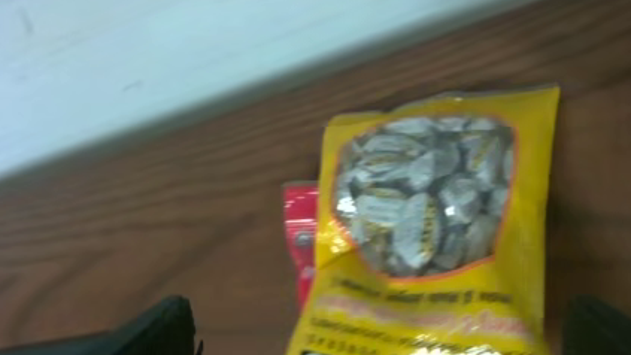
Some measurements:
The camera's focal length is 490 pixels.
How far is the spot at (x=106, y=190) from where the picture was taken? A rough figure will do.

33 cm.

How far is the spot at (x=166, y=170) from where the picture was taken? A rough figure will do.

31 cm.

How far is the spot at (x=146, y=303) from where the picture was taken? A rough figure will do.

30 cm.

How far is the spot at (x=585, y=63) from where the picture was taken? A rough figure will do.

20 cm.

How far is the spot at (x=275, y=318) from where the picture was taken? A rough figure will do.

26 cm.

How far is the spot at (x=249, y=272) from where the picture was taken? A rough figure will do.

27 cm.

